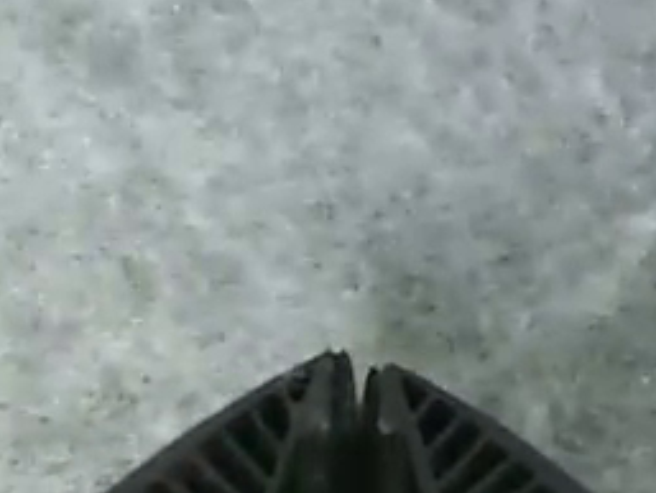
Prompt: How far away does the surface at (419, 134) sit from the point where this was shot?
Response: About 13.8 cm

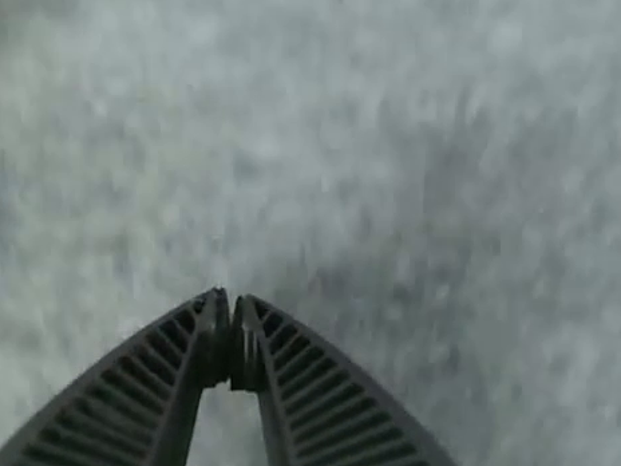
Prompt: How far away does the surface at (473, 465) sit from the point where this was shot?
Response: About 15.9 cm

